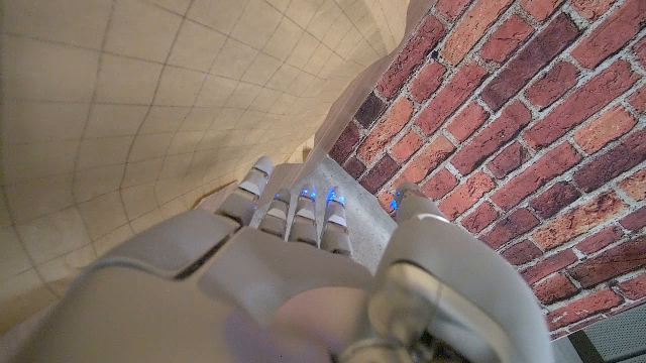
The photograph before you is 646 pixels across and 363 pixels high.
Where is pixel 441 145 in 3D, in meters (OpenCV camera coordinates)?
(0.306, -0.108, 0.601)

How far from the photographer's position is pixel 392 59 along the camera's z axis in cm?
56.4

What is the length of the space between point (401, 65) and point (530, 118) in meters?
0.32

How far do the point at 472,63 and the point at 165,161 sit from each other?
636mm

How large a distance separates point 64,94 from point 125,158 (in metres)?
0.06

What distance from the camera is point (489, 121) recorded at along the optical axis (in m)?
0.55

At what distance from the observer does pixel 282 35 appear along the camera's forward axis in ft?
0.48

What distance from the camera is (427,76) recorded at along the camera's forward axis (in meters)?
0.57

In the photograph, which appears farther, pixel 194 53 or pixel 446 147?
pixel 446 147

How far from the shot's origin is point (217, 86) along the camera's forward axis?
14.6cm

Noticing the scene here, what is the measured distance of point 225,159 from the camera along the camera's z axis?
0.25 m

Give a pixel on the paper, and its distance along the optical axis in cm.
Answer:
(131,120), 12.5 cm

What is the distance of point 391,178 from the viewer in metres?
0.68

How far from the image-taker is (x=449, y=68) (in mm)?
545

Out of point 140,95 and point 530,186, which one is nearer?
point 140,95

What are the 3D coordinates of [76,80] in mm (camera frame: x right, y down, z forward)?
(-103, -41, 92)

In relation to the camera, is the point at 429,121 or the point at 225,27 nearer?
the point at 225,27

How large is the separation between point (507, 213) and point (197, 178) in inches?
28.22
